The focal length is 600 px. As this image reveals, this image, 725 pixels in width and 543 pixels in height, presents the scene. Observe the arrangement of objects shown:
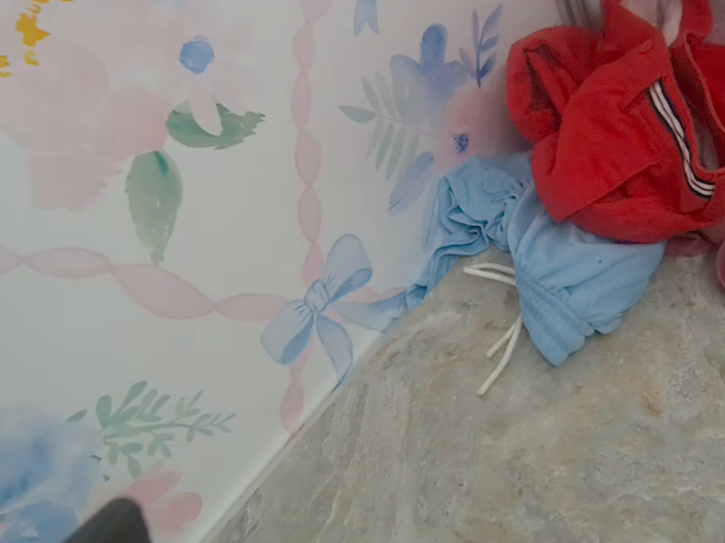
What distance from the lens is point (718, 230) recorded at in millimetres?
488

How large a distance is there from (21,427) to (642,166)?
0.541 meters

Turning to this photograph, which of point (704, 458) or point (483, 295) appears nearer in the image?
point (704, 458)

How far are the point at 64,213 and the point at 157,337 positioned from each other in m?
0.126

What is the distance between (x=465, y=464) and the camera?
0.504 meters

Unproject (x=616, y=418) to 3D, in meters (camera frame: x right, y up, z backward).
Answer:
(0.199, -0.105, -0.460)

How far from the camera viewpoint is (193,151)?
0.547 metres

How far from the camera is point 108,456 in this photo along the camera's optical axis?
561 millimetres

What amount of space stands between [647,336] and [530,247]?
0.402 ft

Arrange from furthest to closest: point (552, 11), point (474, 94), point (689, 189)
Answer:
point (552, 11)
point (474, 94)
point (689, 189)

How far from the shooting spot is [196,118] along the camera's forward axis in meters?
0.542

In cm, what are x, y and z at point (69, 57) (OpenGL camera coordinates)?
(-22.4, 15.9, -48.2)

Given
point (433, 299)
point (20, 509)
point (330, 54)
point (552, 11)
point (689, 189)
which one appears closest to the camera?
point (689, 189)

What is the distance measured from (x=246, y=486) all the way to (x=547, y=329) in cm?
32.9

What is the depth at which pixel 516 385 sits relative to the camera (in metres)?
0.531

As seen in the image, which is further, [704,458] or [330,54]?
[330,54]

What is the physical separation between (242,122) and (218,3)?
10.1 cm

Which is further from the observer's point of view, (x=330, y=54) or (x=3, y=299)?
(x=330, y=54)

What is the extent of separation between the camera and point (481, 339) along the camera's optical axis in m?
0.589

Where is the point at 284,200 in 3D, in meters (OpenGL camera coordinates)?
(-0.074, 0.069, -0.605)

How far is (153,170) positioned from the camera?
1.750 ft

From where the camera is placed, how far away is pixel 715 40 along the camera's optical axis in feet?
2.180

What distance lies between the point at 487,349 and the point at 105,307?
0.336m
